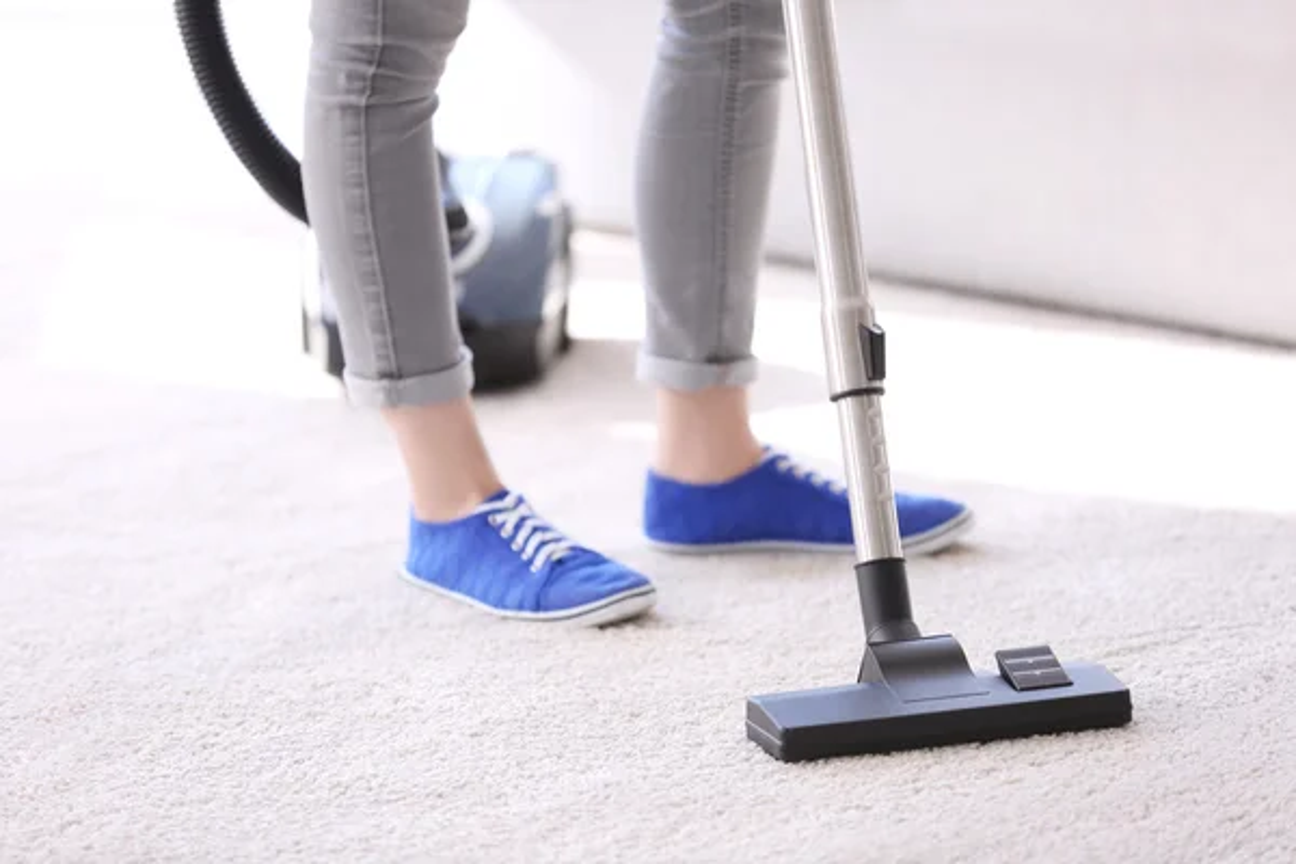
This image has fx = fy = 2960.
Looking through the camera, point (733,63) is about 2.30 m away.
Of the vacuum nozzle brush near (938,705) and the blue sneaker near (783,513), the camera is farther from the blue sneaker.
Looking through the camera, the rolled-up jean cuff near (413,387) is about 2.25 m away.
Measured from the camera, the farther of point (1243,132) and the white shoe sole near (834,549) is point (1243,132).
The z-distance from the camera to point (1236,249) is 3.05 m.
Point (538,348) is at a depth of 2.97 m.
